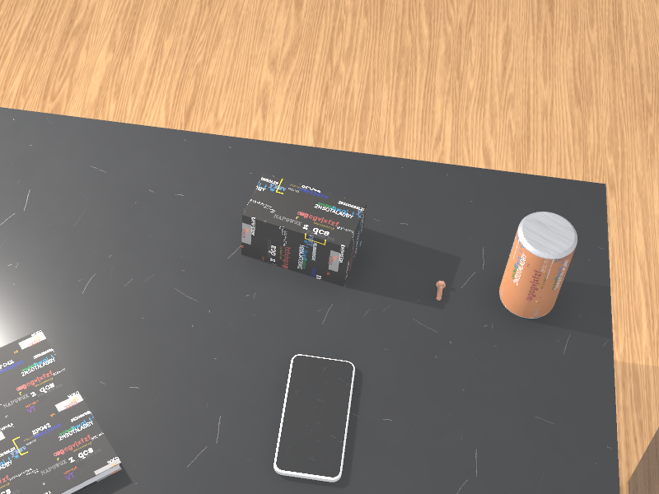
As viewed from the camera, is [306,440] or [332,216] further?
[332,216]

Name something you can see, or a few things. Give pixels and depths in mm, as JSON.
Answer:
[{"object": "phone", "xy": [315, 418], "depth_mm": 1330}, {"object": "box", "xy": [302, 229], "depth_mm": 1402}]

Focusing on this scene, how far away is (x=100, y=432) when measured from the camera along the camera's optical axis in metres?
1.29

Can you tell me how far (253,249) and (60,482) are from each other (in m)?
0.36

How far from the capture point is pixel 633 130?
2.73 m

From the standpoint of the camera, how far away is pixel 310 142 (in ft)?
8.64

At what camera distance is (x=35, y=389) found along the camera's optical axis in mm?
1319

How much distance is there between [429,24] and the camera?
2.89 m

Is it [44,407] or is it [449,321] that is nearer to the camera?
[44,407]

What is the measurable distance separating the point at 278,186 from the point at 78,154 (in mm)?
278

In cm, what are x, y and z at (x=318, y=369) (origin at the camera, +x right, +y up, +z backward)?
(-1.2, -13.4, -136.9)

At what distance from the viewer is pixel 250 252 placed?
1.46 m

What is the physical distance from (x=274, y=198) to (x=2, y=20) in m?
1.58

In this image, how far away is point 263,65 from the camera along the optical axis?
2.77 meters

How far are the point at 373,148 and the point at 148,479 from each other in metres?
1.45

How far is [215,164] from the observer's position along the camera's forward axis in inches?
61.12

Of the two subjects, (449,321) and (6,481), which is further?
(449,321)

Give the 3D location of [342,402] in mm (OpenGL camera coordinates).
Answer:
(14, -168, -1345)
